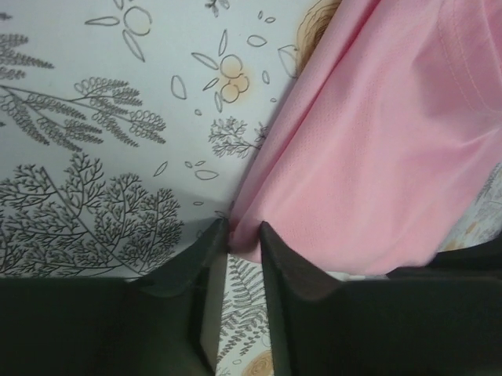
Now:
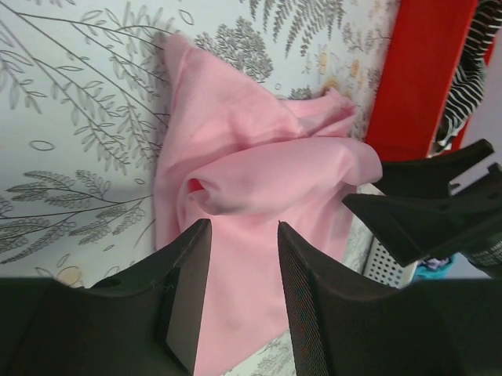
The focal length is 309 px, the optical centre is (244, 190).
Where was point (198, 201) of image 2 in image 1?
moved
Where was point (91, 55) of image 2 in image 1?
out of view
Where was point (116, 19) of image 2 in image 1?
out of view
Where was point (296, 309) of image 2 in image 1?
on the gripper
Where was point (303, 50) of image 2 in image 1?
out of view
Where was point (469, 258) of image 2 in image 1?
out of view
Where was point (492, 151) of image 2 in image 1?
out of view
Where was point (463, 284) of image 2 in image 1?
on the gripper
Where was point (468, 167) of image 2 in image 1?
out of view
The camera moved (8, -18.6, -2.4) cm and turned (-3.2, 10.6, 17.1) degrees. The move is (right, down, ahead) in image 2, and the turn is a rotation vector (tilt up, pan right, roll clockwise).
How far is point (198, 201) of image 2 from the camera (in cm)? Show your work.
Match in image 1: it moved, so can't triangulate
Estimated depth: about 15.8 cm
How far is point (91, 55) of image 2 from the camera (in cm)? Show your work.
Match in image 1: out of view, so can't triangulate
Estimated depth: about 12.1 cm
